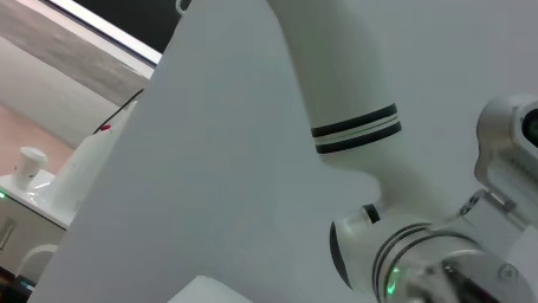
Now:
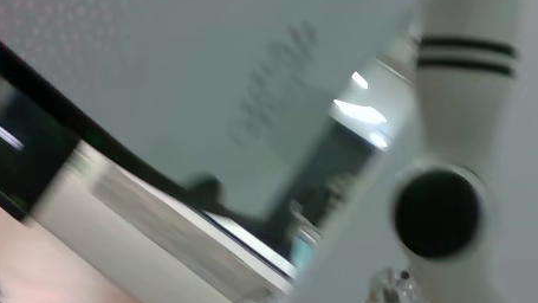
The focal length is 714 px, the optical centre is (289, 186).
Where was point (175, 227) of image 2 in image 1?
[51, 36]
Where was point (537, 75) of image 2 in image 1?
out of view
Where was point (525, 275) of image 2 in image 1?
[385, 28]
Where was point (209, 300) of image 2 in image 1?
[99, 109]
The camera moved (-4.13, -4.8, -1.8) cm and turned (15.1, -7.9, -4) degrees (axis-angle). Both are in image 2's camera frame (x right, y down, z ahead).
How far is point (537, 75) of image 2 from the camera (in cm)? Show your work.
Match in image 1: out of view, so can't triangulate
Depth by eye ≈ 77.3 cm
